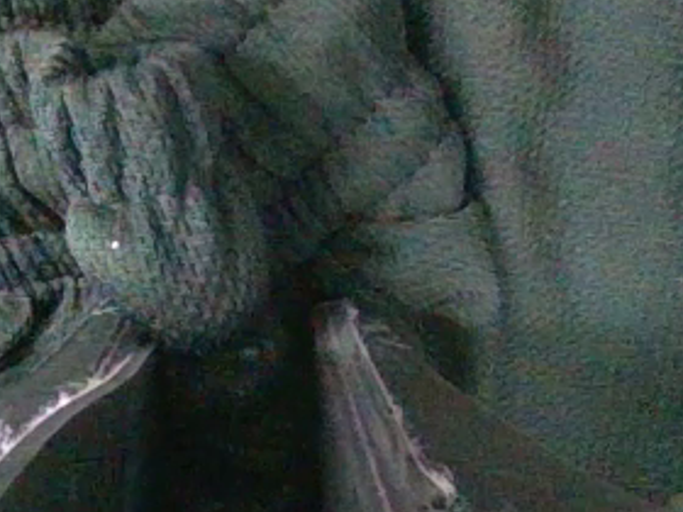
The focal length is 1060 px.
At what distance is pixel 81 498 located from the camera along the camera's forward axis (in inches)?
3.41

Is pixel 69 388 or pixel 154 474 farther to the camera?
pixel 154 474

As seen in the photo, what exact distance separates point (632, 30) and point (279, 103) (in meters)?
0.046

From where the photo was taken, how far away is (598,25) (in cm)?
13.6

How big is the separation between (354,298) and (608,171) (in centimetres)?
3.7

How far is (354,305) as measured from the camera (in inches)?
5.40

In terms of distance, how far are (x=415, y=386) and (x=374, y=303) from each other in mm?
33

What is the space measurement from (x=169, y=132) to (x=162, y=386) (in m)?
0.031

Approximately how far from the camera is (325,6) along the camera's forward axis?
0.435 ft

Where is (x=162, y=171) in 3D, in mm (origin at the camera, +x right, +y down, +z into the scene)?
(-22, -10, 124)

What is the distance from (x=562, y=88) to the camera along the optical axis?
0.139 metres

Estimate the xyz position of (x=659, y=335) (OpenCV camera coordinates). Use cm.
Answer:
(4.0, 1.0, 14.0)

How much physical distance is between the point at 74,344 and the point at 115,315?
0.010 meters

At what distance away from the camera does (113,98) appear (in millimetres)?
127

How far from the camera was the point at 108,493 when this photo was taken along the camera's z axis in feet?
0.320

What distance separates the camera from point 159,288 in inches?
4.92

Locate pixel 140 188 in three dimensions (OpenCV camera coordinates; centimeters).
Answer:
(-2.5, -0.8, 12.6)

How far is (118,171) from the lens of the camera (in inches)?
4.99

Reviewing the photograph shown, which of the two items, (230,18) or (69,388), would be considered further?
(230,18)
